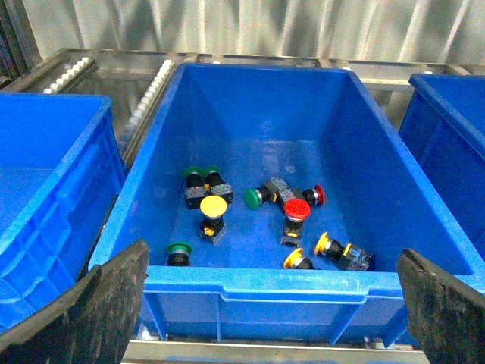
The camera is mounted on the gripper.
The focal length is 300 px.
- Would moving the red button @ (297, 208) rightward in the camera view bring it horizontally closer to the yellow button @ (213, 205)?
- no
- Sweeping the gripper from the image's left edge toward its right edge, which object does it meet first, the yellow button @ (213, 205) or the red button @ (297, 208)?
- the yellow button
